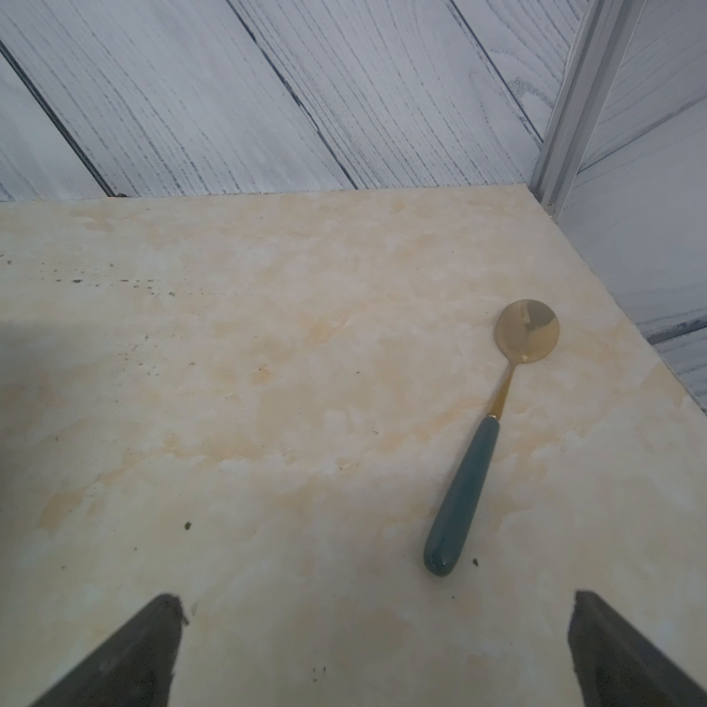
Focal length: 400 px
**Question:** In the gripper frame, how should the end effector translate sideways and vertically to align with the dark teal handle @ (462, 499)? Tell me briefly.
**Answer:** You'd move 38 millimeters right and 45 millimeters down.

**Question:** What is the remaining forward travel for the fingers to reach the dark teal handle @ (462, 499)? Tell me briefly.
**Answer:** Estimated 80 millimeters.

